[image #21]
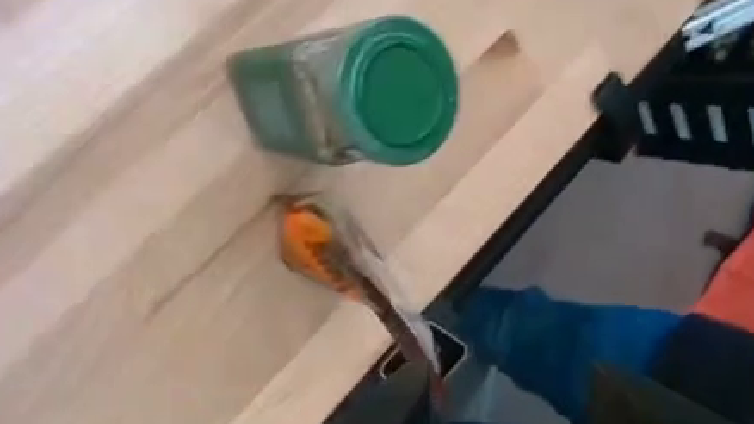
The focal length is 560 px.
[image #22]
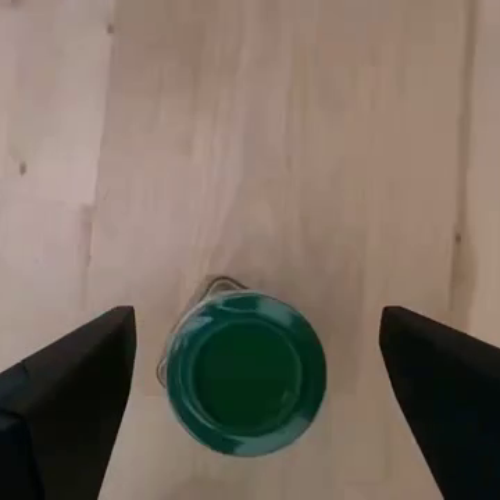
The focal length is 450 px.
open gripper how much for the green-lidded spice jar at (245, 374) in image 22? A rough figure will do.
4 centimeters
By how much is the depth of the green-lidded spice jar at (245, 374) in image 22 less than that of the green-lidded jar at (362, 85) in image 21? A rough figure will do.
5 centimeters
